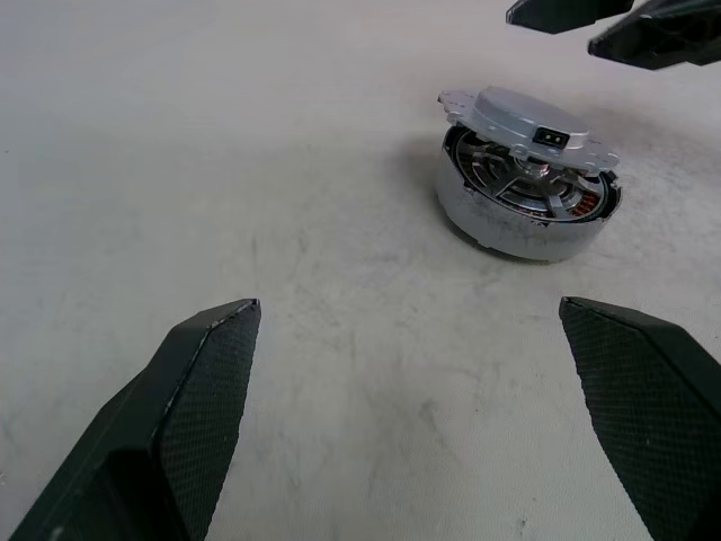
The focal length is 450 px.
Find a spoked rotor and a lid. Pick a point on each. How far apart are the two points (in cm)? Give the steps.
Spoked rotor: at (493, 171), depth ≈ 22.1 cm
Lid: at (531, 123), depth ≈ 20.2 cm
Difference in the image plane ≈ 2.1 cm
Depth difference = 22.1 - 20.2 = 1.9 cm
Total distance = sqrt(difference in the image plane^2 + depth difference^2) = sqrt(2.1^2 + 1.9^2) = 2.8 cm
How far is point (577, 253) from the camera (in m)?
0.23
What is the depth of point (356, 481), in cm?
14.5
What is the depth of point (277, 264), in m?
0.20
